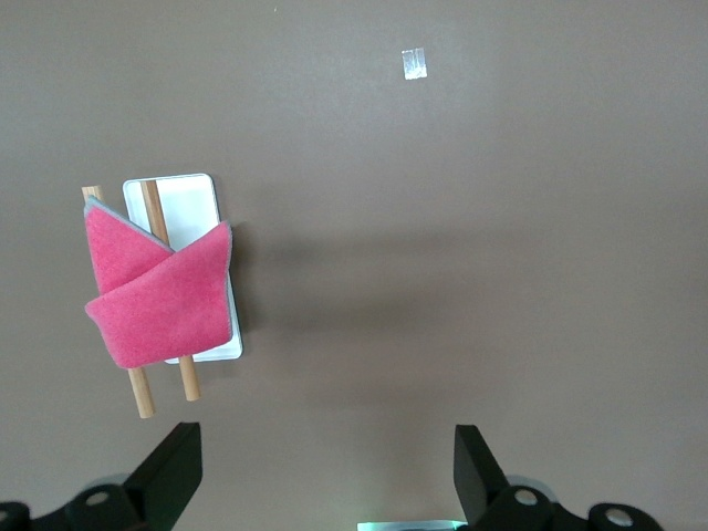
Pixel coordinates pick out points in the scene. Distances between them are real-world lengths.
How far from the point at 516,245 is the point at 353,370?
0.267 m

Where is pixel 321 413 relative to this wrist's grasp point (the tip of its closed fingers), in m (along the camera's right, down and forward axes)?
(-0.040, 0.138, 0.435)

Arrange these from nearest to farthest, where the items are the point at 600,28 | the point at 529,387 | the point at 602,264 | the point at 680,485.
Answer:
1. the point at 600,28
2. the point at 602,264
3. the point at 529,387
4. the point at 680,485

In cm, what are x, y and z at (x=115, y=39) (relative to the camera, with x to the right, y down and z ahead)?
(-26.9, -25.7, 47.2)

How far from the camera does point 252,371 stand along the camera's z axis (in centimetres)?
58.2

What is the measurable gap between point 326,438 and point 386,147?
407 millimetres

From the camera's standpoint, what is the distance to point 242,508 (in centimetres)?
64.5

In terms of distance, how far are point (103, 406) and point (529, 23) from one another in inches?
28.62

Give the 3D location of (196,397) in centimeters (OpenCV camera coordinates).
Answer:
(-17.9, 14.2, 47.5)

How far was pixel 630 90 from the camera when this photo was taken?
483 mm

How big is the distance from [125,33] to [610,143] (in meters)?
0.566

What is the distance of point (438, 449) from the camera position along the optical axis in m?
0.615

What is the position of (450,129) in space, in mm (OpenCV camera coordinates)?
(108, -163, 496)

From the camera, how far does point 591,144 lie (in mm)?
500

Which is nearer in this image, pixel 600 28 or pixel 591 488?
pixel 600 28

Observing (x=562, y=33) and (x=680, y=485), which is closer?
(x=562, y=33)

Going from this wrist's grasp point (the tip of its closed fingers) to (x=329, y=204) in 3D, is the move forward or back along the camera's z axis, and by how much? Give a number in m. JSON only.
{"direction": "forward", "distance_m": 0.356}

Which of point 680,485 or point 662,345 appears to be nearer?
point 662,345

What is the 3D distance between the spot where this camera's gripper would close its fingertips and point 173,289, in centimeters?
31.8

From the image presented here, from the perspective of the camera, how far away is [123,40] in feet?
1.550

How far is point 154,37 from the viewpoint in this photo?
47.1 centimetres

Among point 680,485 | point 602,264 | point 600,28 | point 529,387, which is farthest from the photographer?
point 680,485

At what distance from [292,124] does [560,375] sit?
0.478 meters

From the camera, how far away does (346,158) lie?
1.659 feet

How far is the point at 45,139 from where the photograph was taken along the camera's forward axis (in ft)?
1.644

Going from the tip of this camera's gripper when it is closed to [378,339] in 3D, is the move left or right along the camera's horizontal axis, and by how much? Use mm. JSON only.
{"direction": "right", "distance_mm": 39}

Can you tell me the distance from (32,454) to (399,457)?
0.534 metres
